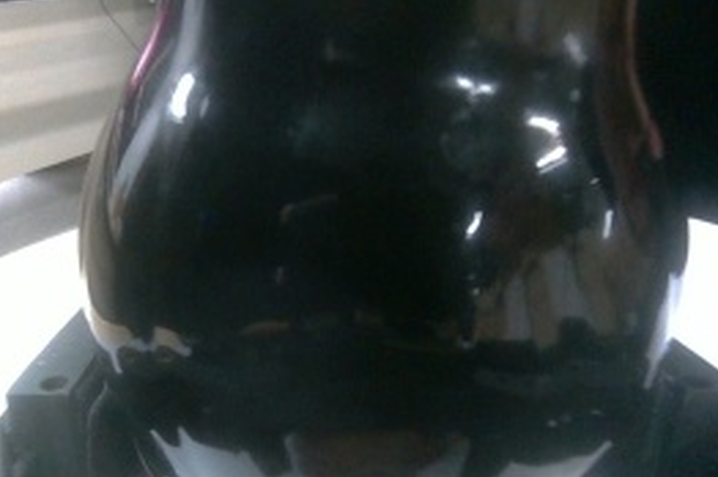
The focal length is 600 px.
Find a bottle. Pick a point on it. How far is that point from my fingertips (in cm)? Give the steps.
Where the fingertips would meet: at (338, 322), depth ~ 11.4 cm
Bottle: at (382, 234), depth ~ 5.2 cm
Ahead = object depth - fingertip depth = 5.2 - 11.4 = -6.2 cm
Right of the fingertips ~ -0.1 cm
Down from the fingertips ~ -1.2 cm
Total distance = sqrt(ahead**2 + right**2 + down**2) = sqrt((-6.2)**2 + (-0.1)**2 + (-1.2)**2) = 6.3 cm
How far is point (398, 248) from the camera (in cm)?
5.2
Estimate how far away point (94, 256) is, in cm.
6.7
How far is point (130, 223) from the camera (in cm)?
6.1
